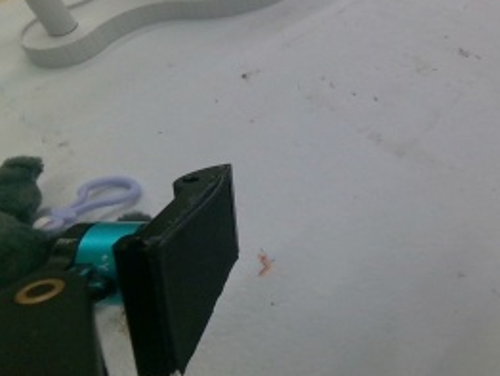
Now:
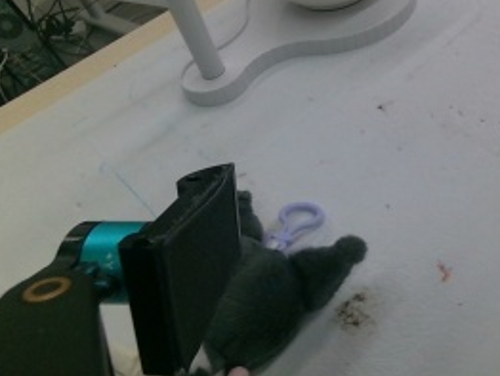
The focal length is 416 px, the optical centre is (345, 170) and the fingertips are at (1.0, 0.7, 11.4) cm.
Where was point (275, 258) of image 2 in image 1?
[10, 235]
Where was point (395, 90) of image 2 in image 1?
[267, 59]
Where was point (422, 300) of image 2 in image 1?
[229, 297]
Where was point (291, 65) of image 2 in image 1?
[158, 29]
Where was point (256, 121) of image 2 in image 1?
[100, 85]
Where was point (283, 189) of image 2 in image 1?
[103, 162]
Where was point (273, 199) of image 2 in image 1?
[89, 172]
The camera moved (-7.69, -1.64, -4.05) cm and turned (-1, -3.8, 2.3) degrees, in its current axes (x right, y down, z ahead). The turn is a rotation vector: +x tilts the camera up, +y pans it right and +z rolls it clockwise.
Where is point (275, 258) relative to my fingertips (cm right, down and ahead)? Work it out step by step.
In image 1: (10, 235)
Lens distortion: small
Corrected for the turn = (10, 235) rotated by (1, 3.8, -2.3) degrees = (57, 237)
Shift in x = 57 - 275 = -218 px
Pixels from centre = 57 - 345 = -288 px
Depth = (focal length × move right - pixels from centre × move ahead) / shift = (416 × (-7.69) - (-288) × (-4.05)) / (-218) = (-3199.04 - 1166.4) / (-218) = -4365.44 / (-218) = 20.0 cm
Right of the camera = (x - centre x) × depth / focal length = (275 - 345) × 20.0 / 416 = -3.4 cm
Down from the camera = (y - centre y) × depth / focal length = (258 - 170) × 20.0 / 416 = 4.2 cm
Offset = (right, down, depth) - fingertips = (-3.4, 4.2, 20.0) - (1.0, 0.7, 11.4) = (-4.4, 3.5, 8.6) cm
If I closed now, would that point be between the fingertips? no
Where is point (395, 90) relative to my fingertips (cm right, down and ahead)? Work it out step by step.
In image 1: (267, 59)
Lens distortion: small
Corrected for the turn = (267, 59) rotated by (1, 3.8, -2.3) degrees = (290, 55)
Shift in x = 290 - 395 = -105 px
Pixels from centre = 290 - 345 = -55 px
Depth = (focal length × move right - pixels from centre × move ahead) / shift = (416 × (-7.69) - (-55) × (-4.05)) / (-105) = (-3199.04 - 222.75) / (-105) = -3421.79 / (-105) = 32.6 cm
Right of the camera = (x - centre x) × depth / focal length = (395 - 345) × 32.6 / 416 = 3.9 cm
Down from the camera = (y - centre y) × depth / focal length = (90 - 170) × 32.6 / 416 = -6.3 cm
Offset = (right, down, depth) - fingertips = (3.9, -6.3, 32.6) - (1.0, 0.7, 11.4) = (2.9, -7.0, 21.2) cm
If I closed now, would that point be between the fingertips? no
